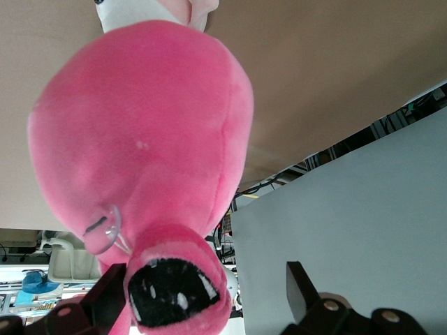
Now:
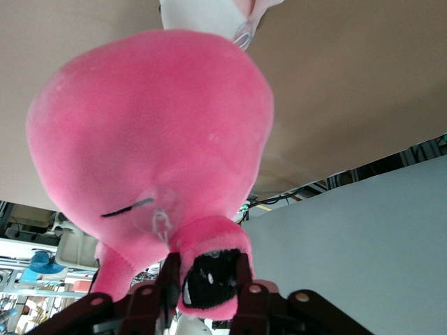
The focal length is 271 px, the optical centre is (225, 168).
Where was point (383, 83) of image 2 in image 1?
[338, 66]
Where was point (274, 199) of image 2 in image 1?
[255, 188]
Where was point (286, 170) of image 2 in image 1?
[261, 159]
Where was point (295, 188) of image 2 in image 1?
[274, 175]
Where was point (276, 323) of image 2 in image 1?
on the gripper
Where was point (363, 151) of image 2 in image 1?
[331, 132]
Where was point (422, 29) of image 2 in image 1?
[363, 13]
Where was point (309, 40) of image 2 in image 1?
[260, 34]
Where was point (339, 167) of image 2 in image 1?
[311, 150]
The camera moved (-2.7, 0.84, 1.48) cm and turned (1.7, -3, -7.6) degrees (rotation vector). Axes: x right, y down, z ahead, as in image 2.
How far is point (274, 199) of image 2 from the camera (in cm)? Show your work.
Same point in image 1: (255, 188)
Lens distortion: small
Without the rotation = (255, 188) rotated by (-1.7, 3, 7.6) degrees = (266, 201)
Parallax in x = 266 - 274 = -8 px, too small to triangulate
Estimated depth: about 101.9 cm
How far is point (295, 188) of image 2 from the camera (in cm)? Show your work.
Same point in image 1: (274, 175)
Lens distortion: small
Without the rotation = (274, 175) rotated by (-1.7, 3, 7.6) degrees = (287, 191)
Parallax in x = 287 - 295 = -8 px, too small to triangulate
Estimated depth: about 96.4 cm
